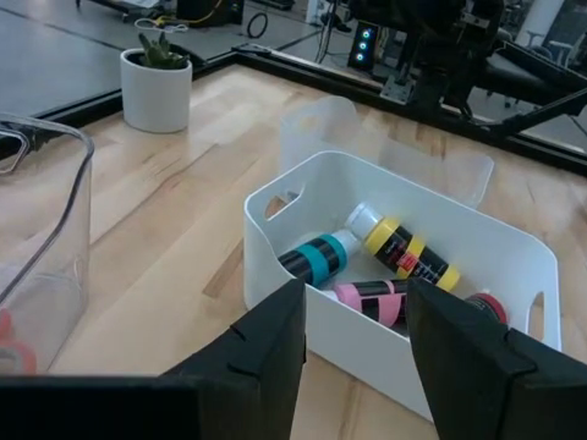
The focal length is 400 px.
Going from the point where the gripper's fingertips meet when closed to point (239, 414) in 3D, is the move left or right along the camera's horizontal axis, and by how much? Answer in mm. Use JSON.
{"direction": "left", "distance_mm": 25}

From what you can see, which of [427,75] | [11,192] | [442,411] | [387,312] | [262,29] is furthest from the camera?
[262,29]

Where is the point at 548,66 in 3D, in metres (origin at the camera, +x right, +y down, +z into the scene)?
(0.662, -0.399, 0.976)

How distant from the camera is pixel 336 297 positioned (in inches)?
10.22

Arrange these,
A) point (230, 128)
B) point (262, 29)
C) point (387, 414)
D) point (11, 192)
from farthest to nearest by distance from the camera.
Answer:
point (262, 29), point (230, 128), point (11, 192), point (387, 414)

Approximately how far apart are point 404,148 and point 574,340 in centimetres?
28.3

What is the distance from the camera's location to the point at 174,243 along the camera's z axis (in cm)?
32.4

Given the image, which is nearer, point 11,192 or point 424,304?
point 424,304

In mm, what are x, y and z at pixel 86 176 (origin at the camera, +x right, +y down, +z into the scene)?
(-104, -22, 207)

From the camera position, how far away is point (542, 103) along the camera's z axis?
0.975 meters

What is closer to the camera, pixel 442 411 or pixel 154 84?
pixel 442 411

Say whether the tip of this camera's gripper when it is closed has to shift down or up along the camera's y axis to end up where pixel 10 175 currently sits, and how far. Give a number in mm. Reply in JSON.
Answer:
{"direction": "up", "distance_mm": 58}

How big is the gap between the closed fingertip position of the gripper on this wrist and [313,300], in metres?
0.125

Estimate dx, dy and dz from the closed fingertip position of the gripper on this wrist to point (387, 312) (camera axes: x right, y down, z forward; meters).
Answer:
(0.045, 0.042, 0.152)

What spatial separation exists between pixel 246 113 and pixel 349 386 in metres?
0.431

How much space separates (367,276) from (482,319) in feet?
0.799

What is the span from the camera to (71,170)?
0.378 meters

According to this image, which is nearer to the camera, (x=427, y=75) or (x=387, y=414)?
(x=387, y=414)

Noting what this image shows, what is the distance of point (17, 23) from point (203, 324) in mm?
4001

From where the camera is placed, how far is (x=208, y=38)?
3.707 m

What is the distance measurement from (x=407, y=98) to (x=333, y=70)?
0.166 meters

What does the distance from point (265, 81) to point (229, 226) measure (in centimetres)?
43.5

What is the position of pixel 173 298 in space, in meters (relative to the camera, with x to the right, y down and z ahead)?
(-0.082, 0.055, 0.279)

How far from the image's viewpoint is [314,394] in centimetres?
23.7

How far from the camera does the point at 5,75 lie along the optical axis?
2498 mm

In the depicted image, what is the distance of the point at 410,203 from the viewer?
0.315 meters

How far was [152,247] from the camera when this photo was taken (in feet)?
1.038
